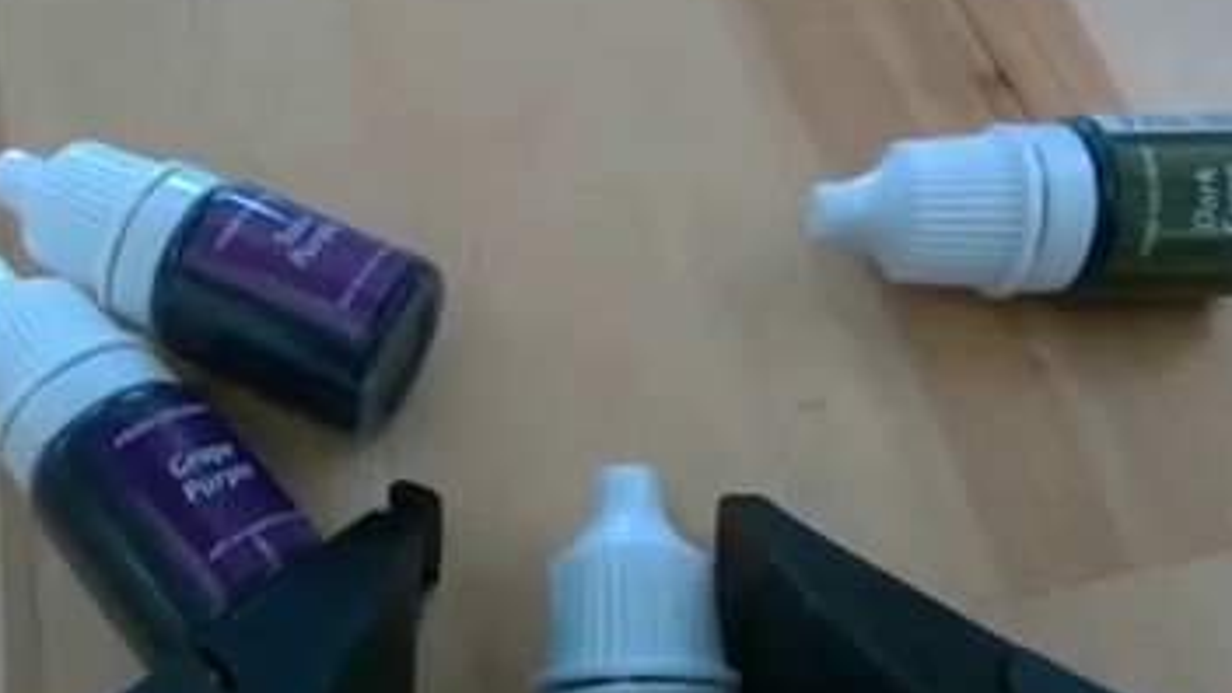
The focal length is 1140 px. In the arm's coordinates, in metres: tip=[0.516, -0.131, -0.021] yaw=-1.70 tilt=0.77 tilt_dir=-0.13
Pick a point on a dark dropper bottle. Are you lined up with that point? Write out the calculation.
Dark dropper bottle: pixel (169, 516)
Spot straight below the gripper: (574, 562)
Error right in the picture: about -0.036 m
Error up in the picture: about 0.001 m
Picture right, in the arm's axes = (cos(yaw), sin(yaw)) = (cos(-1.70), sin(-1.70)) = (-0.129, -0.992)
Picture up, in the arm's axes = (-sin(yaw), cos(yaw)) = (0.992, -0.129)
Move = error right * picture right + error up * picture up = -0.036 * (-0.129, -0.992) + 0.001 * (0.992, -0.129) = (0.006, 0.036) m
Goal = tip + move = (0.516, -0.131) + (0.006, 0.036) = (0.522, -0.095) m
Length of the move = sqrt(0.006^2 + 0.036^2) = 0.036 m
Lined up (within 0.02 m)? 0.036 >= 0.02, so no
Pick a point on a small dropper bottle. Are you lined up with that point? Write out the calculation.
Small dropper bottle: pixel (278, 299)
Spot straight below the gripper: (574, 562)
Error right in the picture: about -0.028 m
Error up in the picture: about 0.024 m
Picture right, in the arm's axes = (cos(yaw), sin(yaw)) = (cos(-1.70), sin(-1.70)) = (-0.129, -0.992)
Picture up, in the arm's axes = (-sin(yaw), cos(yaw)) = (0.992, -0.129)
Move = error right * picture right + error up * picture up = -0.028 * (-0.129, -0.992) + 0.024 * (0.992, -0.129) = (0.027, 0.025) m
Goal = tip + move = (0.516, -0.131) + (0.027, 0.025) = (0.543, -0.106) m
Length of the move = sqrt(0.027^2 + 0.025^2) = 0.037 m
Lined up (within 0.02 m)? 0.037 >= 0.02, so no
